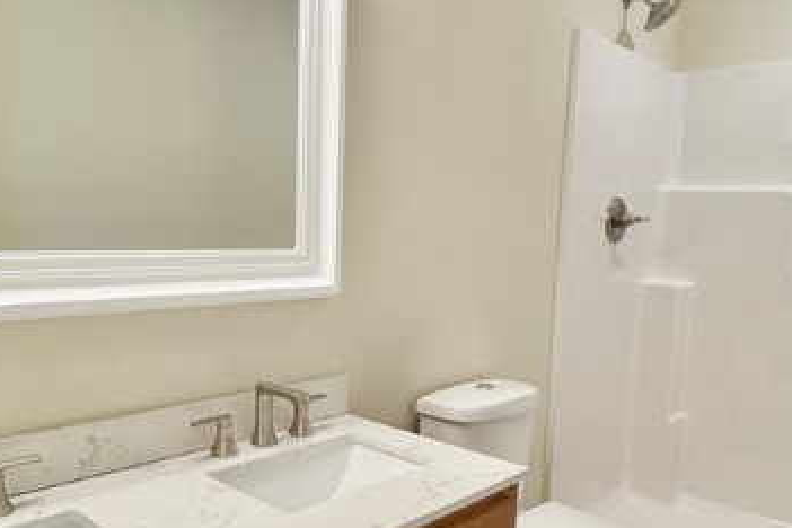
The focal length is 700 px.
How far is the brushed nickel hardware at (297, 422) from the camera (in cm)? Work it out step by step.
Edge pixels: (254, 396), (325, 396)
Physical size ≈ 15.1 cm
Size in pixels = 325 - 254 = 71 px
Distance = focal length · physical size / size in pixels = 700 · 15.1 / 71 = 148.9 cm
